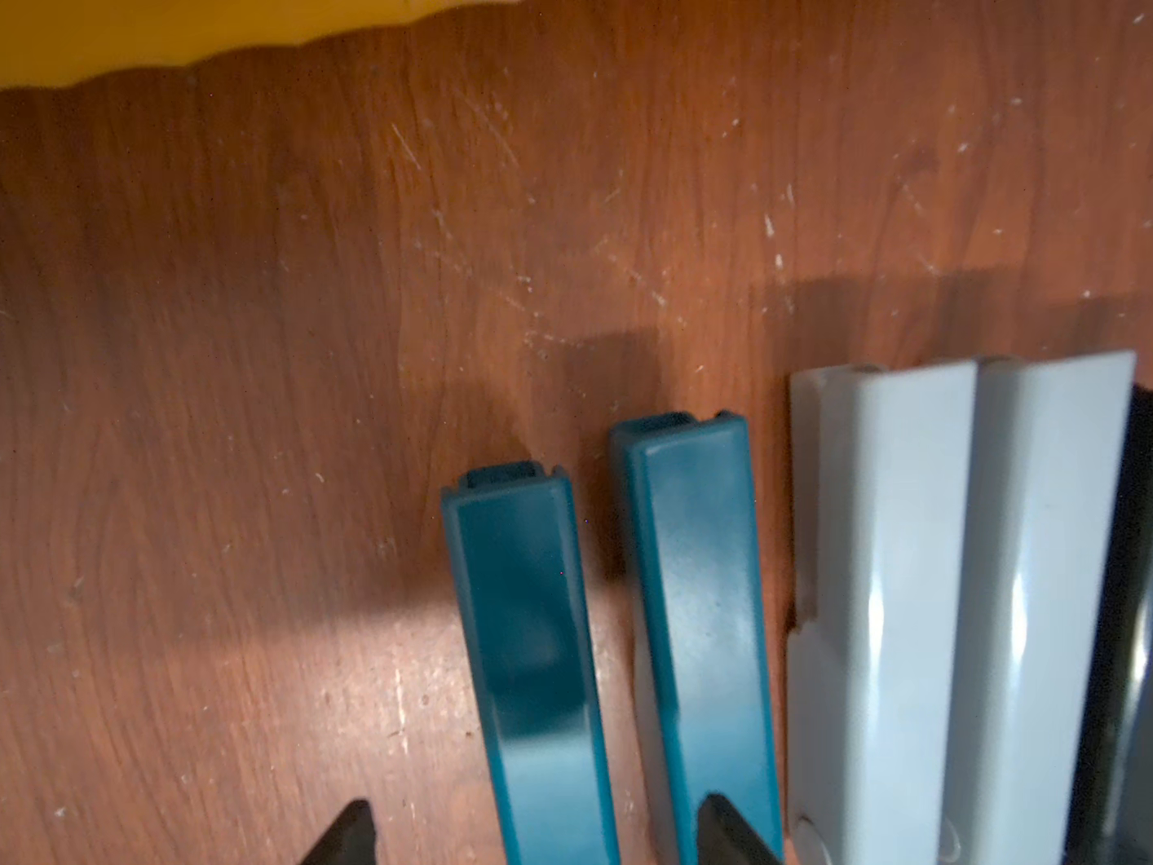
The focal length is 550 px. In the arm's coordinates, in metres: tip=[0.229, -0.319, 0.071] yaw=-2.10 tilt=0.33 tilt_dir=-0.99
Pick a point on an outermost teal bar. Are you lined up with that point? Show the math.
Outermost teal bar: pixel (524, 677)
Spot straight below the gripper: (528, 719)
Error right in the picture ≈ -0.001 m
Error up in the picture ≈ 0.009 m
Picture right, in the arm's axes = (cos(yaw), sin(yaw)) = (cos(-2.10), sin(-2.10)) = (-0.505, -0.863)
Picture up, in the arm's axes = (-sin(yaw), cos(yaw)) = (0.863, -0.505)
Move = error right * picture right + error up * picture up = -0.001 * (-0.505, -0.863) + 0.009 * (0.863, -0.505) = (0.008, -0.004) m
Goal = tip + move = (0.229, -0.319) + (0.008, -0.004) = (0.237, -0.323) m
Length of the move = sqrt(0.008^2 + (-0.004)^2) = 0.009 m
Lined up (within 0.02 m)? 0.009 < 0.02, so yes
